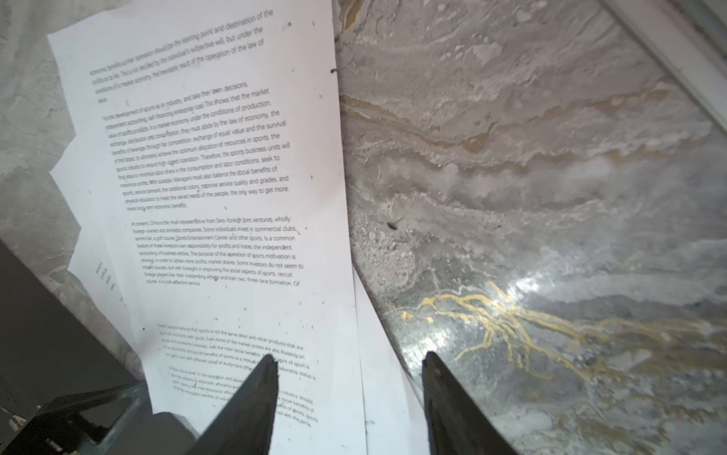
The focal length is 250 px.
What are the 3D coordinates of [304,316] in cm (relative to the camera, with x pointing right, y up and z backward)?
(-2.8, -5.8, -16.7)

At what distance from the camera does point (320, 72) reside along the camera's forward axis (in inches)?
5.09

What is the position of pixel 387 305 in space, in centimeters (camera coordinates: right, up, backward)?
(2.3, -4.5, -14.7)

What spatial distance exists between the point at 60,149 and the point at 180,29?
0.16 m

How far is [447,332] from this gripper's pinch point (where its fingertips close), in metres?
0.07

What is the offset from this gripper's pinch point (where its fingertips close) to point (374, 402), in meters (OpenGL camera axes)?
(0.019, -0.059, -0.071)

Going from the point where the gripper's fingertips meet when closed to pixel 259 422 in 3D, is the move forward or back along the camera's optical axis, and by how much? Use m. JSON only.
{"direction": "back", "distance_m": 0.023}

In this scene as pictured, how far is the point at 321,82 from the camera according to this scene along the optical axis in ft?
0.43

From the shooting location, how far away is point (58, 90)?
0.630 ft

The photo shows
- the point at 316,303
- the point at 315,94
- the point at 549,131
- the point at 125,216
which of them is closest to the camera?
the point at 549,131

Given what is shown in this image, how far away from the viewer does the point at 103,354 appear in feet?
0.84

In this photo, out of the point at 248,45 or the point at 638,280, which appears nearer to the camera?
the point at 638,280

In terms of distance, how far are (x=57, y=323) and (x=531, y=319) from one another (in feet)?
1.42

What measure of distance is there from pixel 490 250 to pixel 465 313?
0.04m

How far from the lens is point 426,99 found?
118mm

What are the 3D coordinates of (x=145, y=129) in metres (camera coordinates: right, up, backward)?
(-0.138, 0.060, -0.174)

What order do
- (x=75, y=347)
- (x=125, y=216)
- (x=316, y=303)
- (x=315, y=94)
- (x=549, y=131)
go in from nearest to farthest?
(x=549, y=131)
(x=315, y=94)
(x=316, y=303)
(x=125, y=216)
(x=75, y=347)

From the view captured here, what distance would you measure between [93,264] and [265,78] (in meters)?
0.23

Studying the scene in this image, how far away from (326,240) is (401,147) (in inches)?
2.51

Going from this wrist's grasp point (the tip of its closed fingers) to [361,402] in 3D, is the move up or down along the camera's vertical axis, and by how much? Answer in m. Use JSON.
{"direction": "down", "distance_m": 0.061}

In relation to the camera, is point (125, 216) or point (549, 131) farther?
point (125, 216)

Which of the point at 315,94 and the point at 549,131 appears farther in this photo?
the point at 315,94

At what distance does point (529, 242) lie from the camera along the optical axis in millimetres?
118

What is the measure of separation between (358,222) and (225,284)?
0.367 ft

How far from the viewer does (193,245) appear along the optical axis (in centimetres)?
18.5

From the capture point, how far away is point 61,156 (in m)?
0.21

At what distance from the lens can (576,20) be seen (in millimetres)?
96
